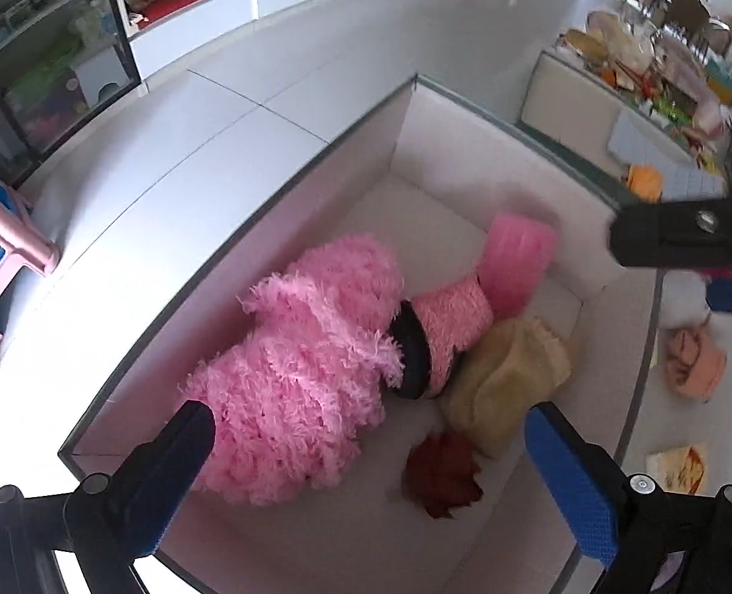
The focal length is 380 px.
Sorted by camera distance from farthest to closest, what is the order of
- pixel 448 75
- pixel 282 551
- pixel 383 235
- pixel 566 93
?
pixel 448 75 → pixel 566 93 → pixel 383 235 → pixel 282 551

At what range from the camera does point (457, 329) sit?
18.5 cm

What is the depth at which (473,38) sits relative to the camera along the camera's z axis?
1409 millimetres

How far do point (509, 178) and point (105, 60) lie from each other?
128.5 centimetres

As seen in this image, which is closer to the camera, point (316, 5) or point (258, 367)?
point (258, 367)

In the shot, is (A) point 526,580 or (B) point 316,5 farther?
(B) point 316,5

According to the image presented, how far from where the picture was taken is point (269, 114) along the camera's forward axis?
3.412 ft

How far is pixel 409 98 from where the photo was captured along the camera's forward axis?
21.8 centimetres

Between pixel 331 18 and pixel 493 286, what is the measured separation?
1.680 meters

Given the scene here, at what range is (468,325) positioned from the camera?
7.26 inches

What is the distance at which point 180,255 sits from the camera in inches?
32.62

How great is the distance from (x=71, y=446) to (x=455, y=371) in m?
0.197

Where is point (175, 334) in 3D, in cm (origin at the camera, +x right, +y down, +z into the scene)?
(-7.7, 1.5, 13.9)

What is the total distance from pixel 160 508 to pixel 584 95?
560 millimetres

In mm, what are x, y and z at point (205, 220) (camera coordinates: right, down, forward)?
(-403, -191, 872)

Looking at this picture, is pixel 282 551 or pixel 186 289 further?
pixel 282 551

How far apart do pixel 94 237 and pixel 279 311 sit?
3.157 ft

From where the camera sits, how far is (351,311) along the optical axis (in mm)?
170

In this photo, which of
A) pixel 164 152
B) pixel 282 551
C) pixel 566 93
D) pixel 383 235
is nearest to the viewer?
pixel 282 551

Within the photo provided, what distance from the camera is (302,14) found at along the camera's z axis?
1362mm

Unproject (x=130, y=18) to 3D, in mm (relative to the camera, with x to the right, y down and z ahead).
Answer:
(-728, -860, 749)

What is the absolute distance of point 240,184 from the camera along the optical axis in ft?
3.035

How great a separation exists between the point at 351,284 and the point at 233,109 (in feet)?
3.695
